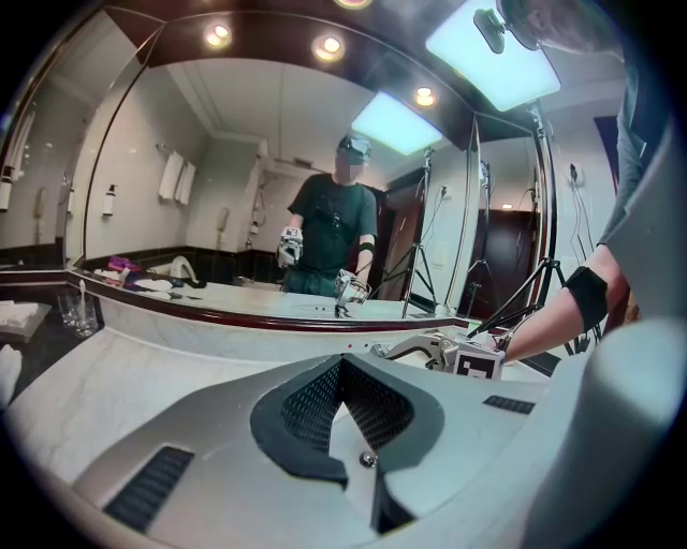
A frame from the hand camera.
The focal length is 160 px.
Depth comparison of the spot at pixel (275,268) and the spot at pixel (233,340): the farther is the spot at pixel (275,268).
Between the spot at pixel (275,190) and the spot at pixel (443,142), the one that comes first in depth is the spot at pixel (443,142).
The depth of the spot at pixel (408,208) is 1.66 metres.
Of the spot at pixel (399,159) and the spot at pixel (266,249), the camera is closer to the spot at pixel (399,159).
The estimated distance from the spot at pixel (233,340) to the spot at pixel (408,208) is 1.89 metres.
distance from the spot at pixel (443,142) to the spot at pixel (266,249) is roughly 2.25 metres
